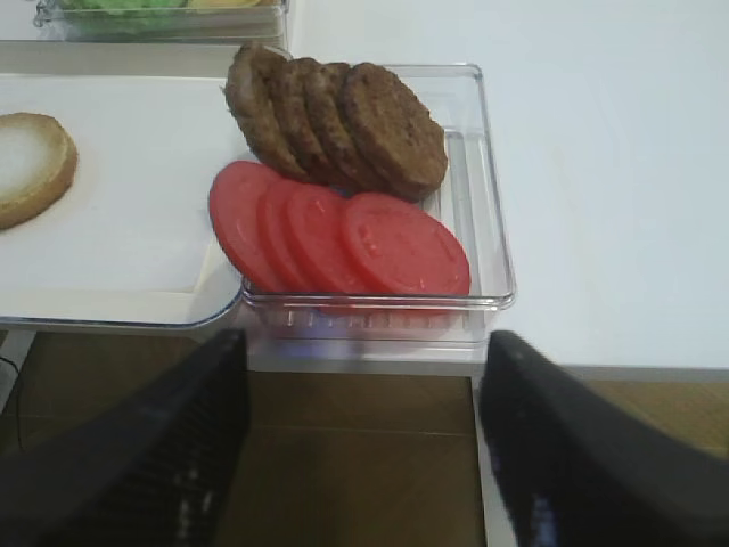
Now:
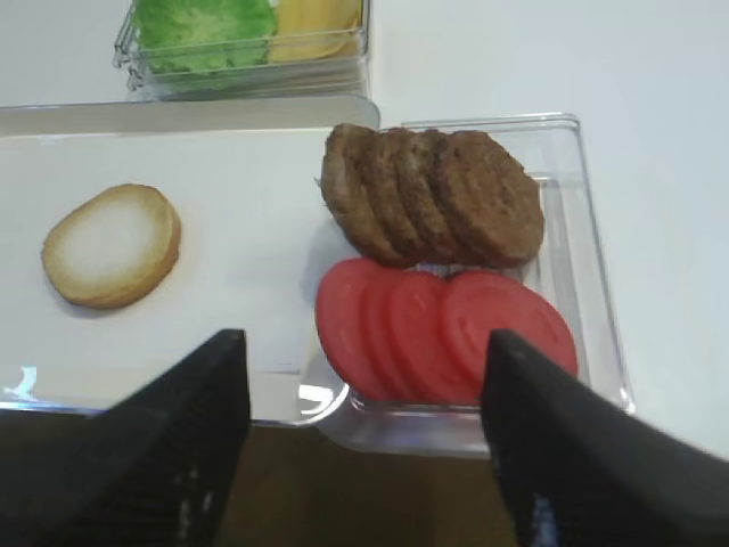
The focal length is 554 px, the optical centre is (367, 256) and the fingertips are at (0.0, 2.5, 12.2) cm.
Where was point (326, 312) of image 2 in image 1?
[221, 203]
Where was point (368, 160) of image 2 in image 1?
[276, 76]
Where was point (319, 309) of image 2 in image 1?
[213, 201]
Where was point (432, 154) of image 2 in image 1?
[340, 78]
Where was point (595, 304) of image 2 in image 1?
[489, 234]
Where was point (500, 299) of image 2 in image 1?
[401, 219]
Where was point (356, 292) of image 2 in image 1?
[254, 191]
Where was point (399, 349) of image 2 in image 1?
[296, 243]
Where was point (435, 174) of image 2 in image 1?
[342, 94]
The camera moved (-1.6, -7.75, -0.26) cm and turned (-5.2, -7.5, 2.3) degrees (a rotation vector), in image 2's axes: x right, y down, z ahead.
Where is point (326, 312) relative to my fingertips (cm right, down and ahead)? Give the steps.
Same point in image 1: (221, 203)
Lens distortion: small
Corrected for the turn = (221, 203) rotated by (5.2, 7.5, -2.3) degrees = (292, 158)
Disparity in y = 158 − 312 = -154 px
Pixels from centre = 158 − 256 = -98 px
Depth = (focal length × move down − pixels from centre × move ahead) / disparity = (554 × (-7.75) − (-98) × (-0.26)) / (-154) = (-4293.5 − 25.48) / (-154) = -4318.98 / (-154) = 28.0 cm
Right of the camera = (x − centre x) × depth / focal length = (326 − 367) × 28.0 / 554 = -2.1 cm
Down from the camera = (y − centre y) × depth / focal length = (312 − 256) × 28.0 / 554 = 2.8 cm
From the fingertips = (right, down, depth) − fingertips = (-2.1, 2.8, 28.0) − (0.0, 2.5, 12.2) = (-2.1, 0.3, 15.8) cm
Would closing now pinch that exact spot? no
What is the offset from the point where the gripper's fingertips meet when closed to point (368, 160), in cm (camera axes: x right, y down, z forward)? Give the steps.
Same point in image 1: (276, 76)
Lens distortion: small
Corrected for the turn = (276, 76) rotated by (5.2, 7.5, -2.3) degrees = (339, 24)
Disparity in y = 24 − 160 = -136 px
Pixels from centre = 24 − 256 = -232 px
Depth = (focal length × move down − pixels from centre × move ahead) / disparity = (554 × (-7.75) − (-232) × (-0.26)) / (-136) = (-4293.5 − 60.32) / (-136) = -4353.82 / (-136) = 32.0 cm
Right of the camera = (x − centre x) × depth / focal length = (368 − 367) × 32.0 / 554 = 0.1 cm
Down from the camera = (y − centre y) × depth / focal length = (160 − 256) × 32.0 / 554 = -5.5 cm
From the fingertips = (right, down, depth) − fingertips = (0.1, -5.5, 32.0) − (0.0, 2.5, 12.2) = (0.1, -8.0, 19.8) cm
Would closing now pinch that exact spot? no
